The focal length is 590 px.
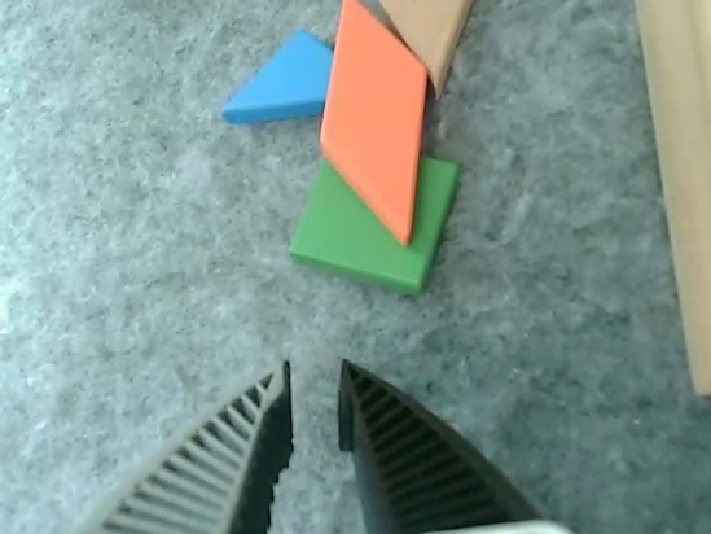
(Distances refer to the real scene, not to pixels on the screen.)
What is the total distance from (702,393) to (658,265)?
2.9 cm

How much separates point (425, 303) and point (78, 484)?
0.309ft

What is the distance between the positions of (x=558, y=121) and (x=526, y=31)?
0.03m

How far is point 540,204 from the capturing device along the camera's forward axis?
0.458ft

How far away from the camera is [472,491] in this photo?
85 millimetres

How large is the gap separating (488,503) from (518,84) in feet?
0.34

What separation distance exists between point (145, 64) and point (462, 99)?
8.4 cm

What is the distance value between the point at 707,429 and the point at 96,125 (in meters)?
0.16

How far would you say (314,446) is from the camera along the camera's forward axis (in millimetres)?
135

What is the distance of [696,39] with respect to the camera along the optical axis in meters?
0.14

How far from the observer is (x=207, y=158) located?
0.15 m

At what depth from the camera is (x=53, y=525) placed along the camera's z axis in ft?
0.46

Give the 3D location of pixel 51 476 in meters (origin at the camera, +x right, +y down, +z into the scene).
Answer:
(-0.075, 0.051, 0.142)

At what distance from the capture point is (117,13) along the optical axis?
16.1cm

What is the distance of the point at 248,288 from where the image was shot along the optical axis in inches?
5.58

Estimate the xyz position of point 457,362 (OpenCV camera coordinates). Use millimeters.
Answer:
(23, 22, 135)

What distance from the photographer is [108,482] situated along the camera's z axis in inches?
5.54

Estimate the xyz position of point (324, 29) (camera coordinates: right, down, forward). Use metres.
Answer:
(-0.008, -0.062, 0.154)
